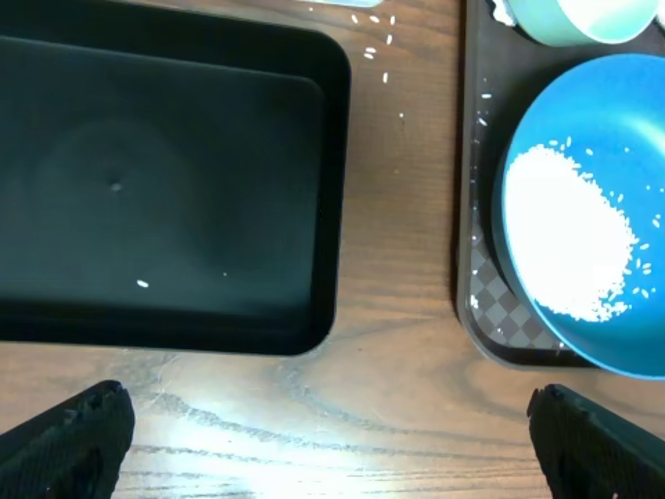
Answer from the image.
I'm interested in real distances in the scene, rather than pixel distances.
Distance (the spot at (593, 193), the spot at (570, 412))	280 mm.
camera proximity the spot at (399, 322) vs the spot at (570, 412)	The spot at (570, 412).
the spot at (481, 168) depth from viewpoint	306 mm.
